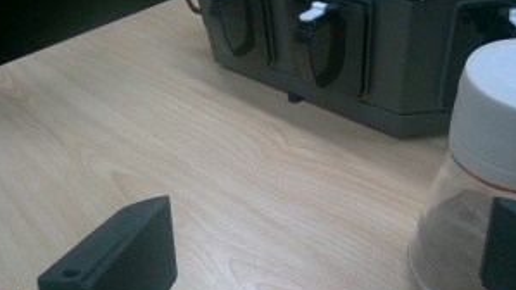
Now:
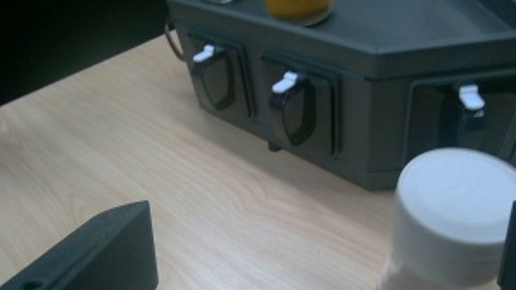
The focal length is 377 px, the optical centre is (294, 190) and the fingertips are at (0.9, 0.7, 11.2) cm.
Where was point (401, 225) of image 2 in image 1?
[465, 117]
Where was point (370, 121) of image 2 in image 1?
[406, 52]
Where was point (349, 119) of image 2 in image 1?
[382, 53]
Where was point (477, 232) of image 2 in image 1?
out of view
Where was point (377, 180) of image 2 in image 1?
[408, 124]
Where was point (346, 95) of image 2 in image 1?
[380, 23]
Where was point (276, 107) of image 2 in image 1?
[303, 41]
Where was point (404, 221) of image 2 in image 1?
[474, 105]
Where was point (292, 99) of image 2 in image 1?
[320, 31]
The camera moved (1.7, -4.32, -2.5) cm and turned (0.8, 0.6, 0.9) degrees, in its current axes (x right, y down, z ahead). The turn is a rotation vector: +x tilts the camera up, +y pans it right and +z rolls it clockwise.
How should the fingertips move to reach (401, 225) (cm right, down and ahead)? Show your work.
Same point in image 1: (465, 117)
Lens distortion: small
With the camera's turn undone = (465, 117) rotated by (-0.8, -0.6, -0.9) degrees = (459, 120)
Shift in y = 120 − 225 = -105 px
Pixels from centre = 120 − 190 = -70 px
Depth = (focal length × move down − pixels from centre × move ahead) / shift = (377 × (-4.32) − (-70) × (-2.5)) / (-105) = (-1628.64 − 175) / (-105) = -1803.64 / (-105) = 17.2 cm
Right of the camera = (x − centre x) × depth / focal length = (401 − 294) × 17.2 / 377 = 4.9 cm
Down from the camera = (y − centre y) × depth / focal length = (225 − 190) × 17.2 / 377 = 1.6 cm
From the fingertips = (right, down, depth) − fingertips = (4.9, 1.6, 17.2) − (0.9, 0.7, 11.2) = (4.0, 0.9, 6.0) cm
Between the fingers? no
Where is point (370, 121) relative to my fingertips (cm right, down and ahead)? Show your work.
Same point in image 1: (406, 52)
Lens distortion: small
With the camera's turn undone = (406, 52) rotated by (-0.8, -0.6, -0.9) degrees = (399, 57)
Shift in y = 57 − 121 = -64 px
Pixels from centre = 57 − 190 = -133 px
Depth = (focal length × move down − pixels from centre × move ahead) / shift = (377 × (-4.32) − (-133) × (-2.5)) / (-64) = (-1628.64 − 332.5) / (-64) = -1961.14 / (-64) = 30.6 cm
Right of the camera = (x − centre x) × depth / focal length = (370 − 294) × 30.6 / 377 = 6.2 cm
Down from the camera = (y − centre y) × depth / focal length = (121 − 190) × 30.6 / 377 = -5.6 cm
From the fingertips = (right, down, depth) − fingertips = (6.2, -5.6, 30.6) − (0.9, 0.7, 11.2) = (5.3, -6.3, 19.4) cm
Between the fingers? no
